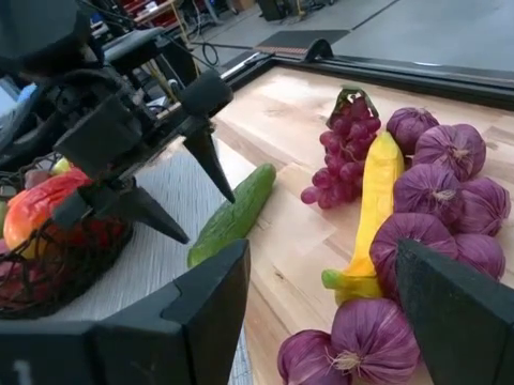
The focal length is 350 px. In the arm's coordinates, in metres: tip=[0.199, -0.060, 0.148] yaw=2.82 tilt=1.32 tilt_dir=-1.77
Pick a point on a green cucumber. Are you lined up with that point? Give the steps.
Green cucumber: at (231, 214)
Going straight down, the gripper lands: below the picture
Gap right in the picture ≈ -0.135 m
Gap up in the picture ≈ 0.212 m
Picture right, in the arm's axes = (cos(yaw), sin(yaw)) = (cos(2.82), sin(2.82)) = (-0.949, 0.316)
Picture up, in the arm's axes = (-sin(yaw), cos(yaw)) = (-0.316, -0.949)
Move = gap right × picture right + gap up × picture up = -0.135 × (-0.949, 0.316) + 0.212 × (-0.316, -0.949) = (0.061, -0.244) m
Target = tip + move = (0.199, -0.060) + (0.061, -0.244) = (0.260, -0.304) m
Distance to move = √(0.061² + (-0.244)²) = 0.252 m
Lined up (within 0.02 m)? 0.252 ≥ 0.02, so no
